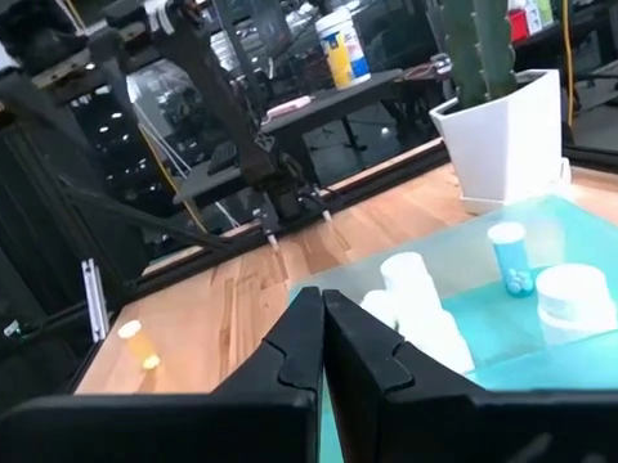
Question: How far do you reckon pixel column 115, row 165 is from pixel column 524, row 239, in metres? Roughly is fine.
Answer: About 3.50m.

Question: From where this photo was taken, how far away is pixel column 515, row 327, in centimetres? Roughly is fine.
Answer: It's 35cm away.

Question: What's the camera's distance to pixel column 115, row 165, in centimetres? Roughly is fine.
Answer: It's about 335cm away.

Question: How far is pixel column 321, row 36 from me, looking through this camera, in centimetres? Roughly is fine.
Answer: Pixel column 321, row 36 sits about 123cm away.

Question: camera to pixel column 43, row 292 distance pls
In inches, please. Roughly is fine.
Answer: Roughly 92in.

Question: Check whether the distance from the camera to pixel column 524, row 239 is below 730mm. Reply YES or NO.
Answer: YES

